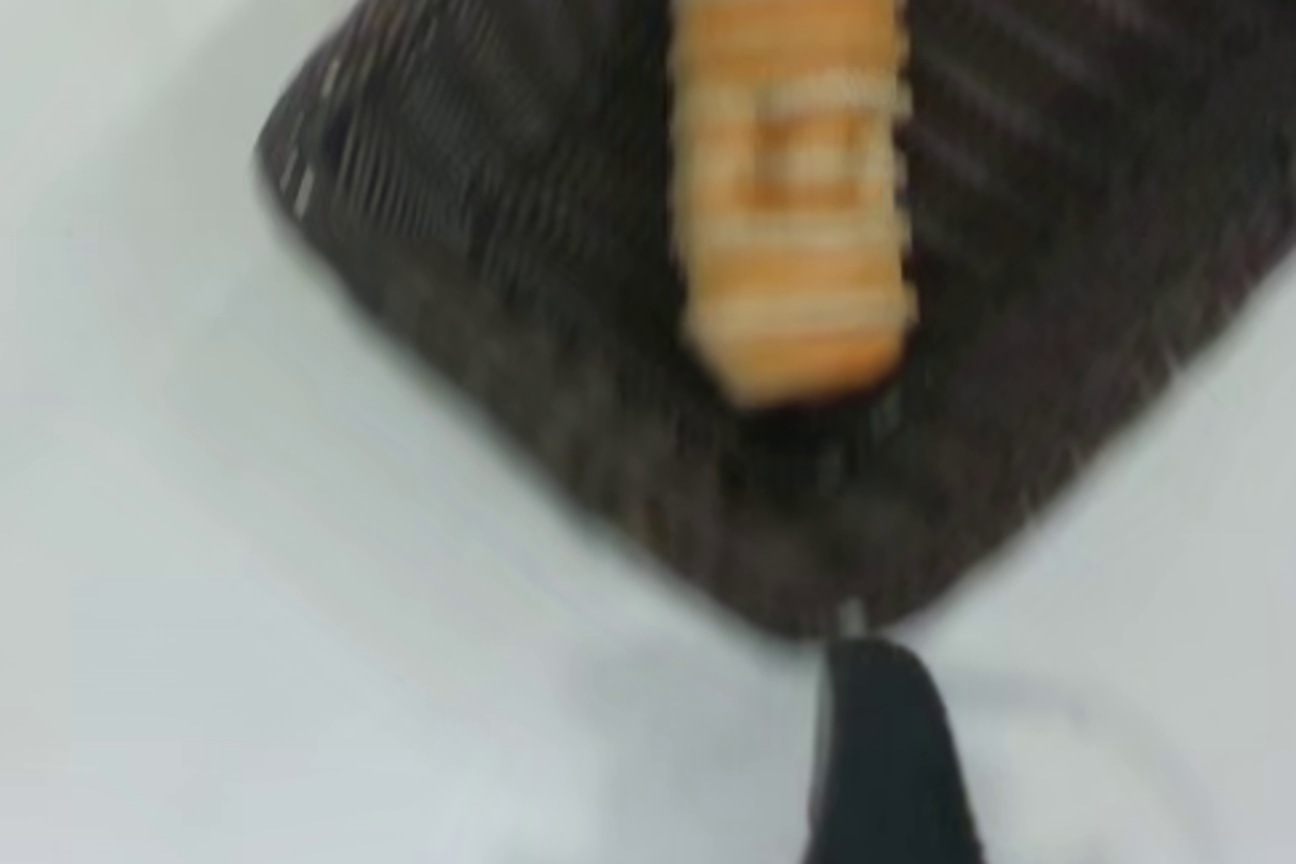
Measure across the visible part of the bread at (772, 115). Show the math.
True size ~ 6.1 cm
Edge pixels: (672, 118), (907, 112)
Size in the image = sqrt((907 - 672)**2 + (118 - 112)**2) = 235 px
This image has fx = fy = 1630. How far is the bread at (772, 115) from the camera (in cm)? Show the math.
Distance from the camera = focal length * true size / size in the image = 1630 * 6.1 / 235 = 42.3 cm
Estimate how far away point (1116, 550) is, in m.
0.451
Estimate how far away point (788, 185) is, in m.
0.405
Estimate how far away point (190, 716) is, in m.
0.461
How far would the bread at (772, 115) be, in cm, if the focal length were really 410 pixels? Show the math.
Distance from the camera = focal length * true size / size in the image = 410 * 6.1 / 235 = 10.6 cm
